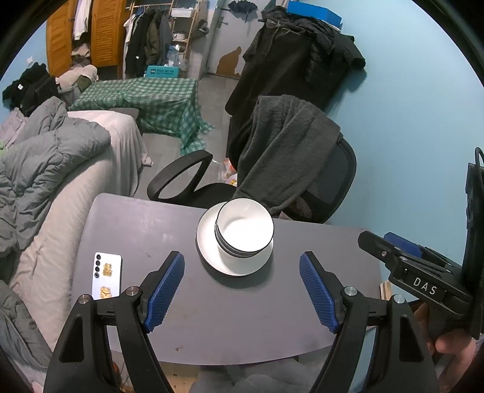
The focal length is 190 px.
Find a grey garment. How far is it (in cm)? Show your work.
Pixel: (284, 157)
Opposite edges: (248, 139), (319, 171)
Apparent span = √((319 − 248)² + (171 − 139)²) = 78 px
Physical span ≈ 23.5 cm
Depth = focal length × physical span ÷ apparent span = 190 × 23.5 ÷ 78 = 57.2 cm
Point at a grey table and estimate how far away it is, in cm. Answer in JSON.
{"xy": [212, 317], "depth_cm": 31.3}
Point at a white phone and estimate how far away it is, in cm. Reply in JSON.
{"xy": [107, 277], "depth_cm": 28.0}
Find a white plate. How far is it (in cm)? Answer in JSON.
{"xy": [212, 257], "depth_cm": 33.4}
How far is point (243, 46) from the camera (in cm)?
172.2
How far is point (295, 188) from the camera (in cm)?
57.7
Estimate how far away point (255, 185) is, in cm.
64.3
